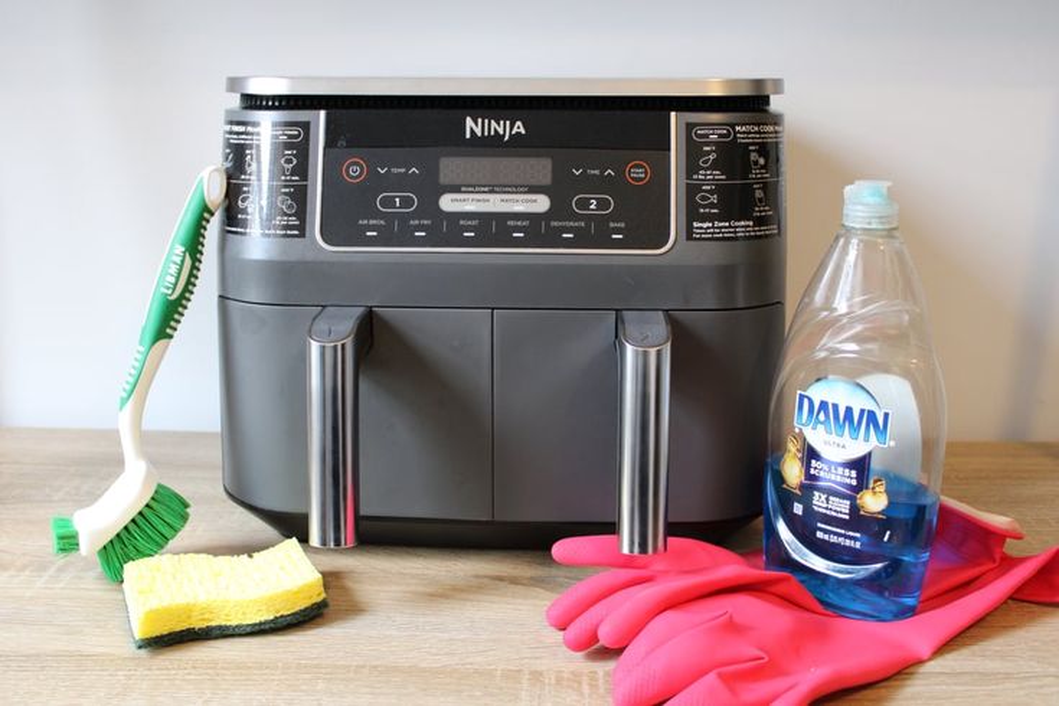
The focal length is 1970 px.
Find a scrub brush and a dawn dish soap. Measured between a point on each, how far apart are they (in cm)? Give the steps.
Scrub brush: at (139, 484), depth ~ 134.9 cm
Dawn dish soap: at (856, 424), depth ~ 126.0 cm
Difference in the image plane ~ 47.9 cm
Depth difference = 134.9 - 126.0 = 8.9 cm
Distance = sqrt(difference in the image plane**2 + depth difference**2) = sqrt(47.9**2 + 8.9**2) = 48.7 cm
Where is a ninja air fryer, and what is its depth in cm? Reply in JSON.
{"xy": [500, 306], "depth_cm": 131.9}
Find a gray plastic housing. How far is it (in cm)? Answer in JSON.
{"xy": [500, 373], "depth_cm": 132.9}
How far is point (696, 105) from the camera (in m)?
1.309
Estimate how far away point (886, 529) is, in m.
1.271
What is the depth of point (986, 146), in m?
1.584
